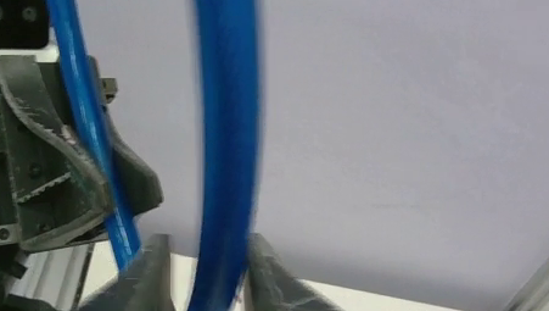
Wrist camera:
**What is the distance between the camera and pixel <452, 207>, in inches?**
Approx. 31.8 inches

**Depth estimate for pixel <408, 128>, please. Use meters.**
Approx. 0.726 meters

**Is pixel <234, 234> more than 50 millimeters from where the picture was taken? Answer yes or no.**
Yes

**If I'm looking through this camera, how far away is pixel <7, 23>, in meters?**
Approx. 0.279 meters

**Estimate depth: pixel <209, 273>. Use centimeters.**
Approx. 12.0 centimeters

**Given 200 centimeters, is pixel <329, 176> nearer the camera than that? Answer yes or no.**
Yes

